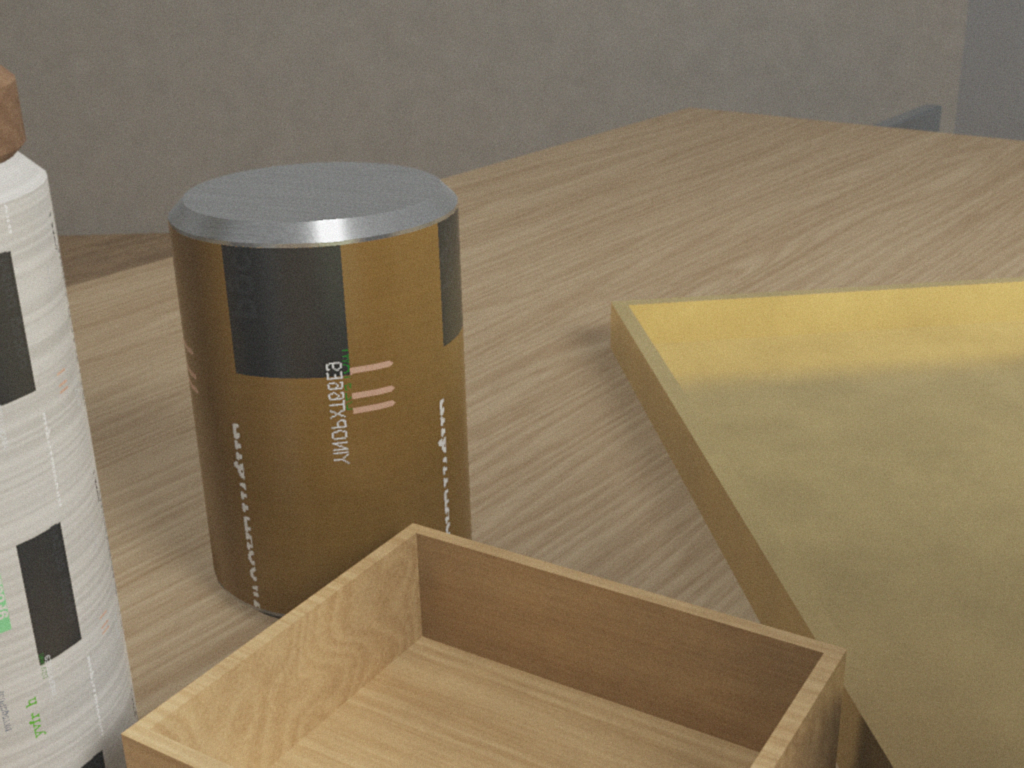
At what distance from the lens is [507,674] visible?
30.1 centimetres

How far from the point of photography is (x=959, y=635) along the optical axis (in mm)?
312

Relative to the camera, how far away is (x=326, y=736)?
280 mm

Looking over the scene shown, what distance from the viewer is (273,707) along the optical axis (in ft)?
0.881

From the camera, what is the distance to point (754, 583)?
327mm

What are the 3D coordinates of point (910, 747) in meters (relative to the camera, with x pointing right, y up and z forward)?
(0.079, -0.073, 0.246)

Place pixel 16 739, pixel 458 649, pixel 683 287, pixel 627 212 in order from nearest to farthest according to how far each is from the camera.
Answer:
pixel 16 739, pixel 458 649, pixel 683 287, pixel 627 212

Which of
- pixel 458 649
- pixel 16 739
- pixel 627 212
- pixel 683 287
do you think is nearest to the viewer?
pixel 16 739

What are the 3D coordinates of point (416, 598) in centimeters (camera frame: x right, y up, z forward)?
(-2.4, -5.4, 31.1)

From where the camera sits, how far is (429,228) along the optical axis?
0.300 meters

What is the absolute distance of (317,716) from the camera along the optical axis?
0.929 feet

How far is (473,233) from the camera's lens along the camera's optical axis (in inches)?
27.12

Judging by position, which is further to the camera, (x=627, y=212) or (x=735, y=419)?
(x=627, y=212)

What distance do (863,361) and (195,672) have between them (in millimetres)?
293

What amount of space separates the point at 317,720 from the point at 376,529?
0.172 ft

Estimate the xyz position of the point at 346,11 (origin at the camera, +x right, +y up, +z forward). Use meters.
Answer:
(-0.412, 0.927, 3.065)

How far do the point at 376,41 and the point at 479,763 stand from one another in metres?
2.995

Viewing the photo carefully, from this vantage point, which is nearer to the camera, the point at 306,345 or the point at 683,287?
the point at 306,345

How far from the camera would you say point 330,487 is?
12.13 inches

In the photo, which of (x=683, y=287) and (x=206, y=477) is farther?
(x=683, y=287)

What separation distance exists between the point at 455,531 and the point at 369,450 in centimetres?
4.3

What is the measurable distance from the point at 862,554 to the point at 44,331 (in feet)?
0.757

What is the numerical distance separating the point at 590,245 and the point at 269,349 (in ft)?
1.264
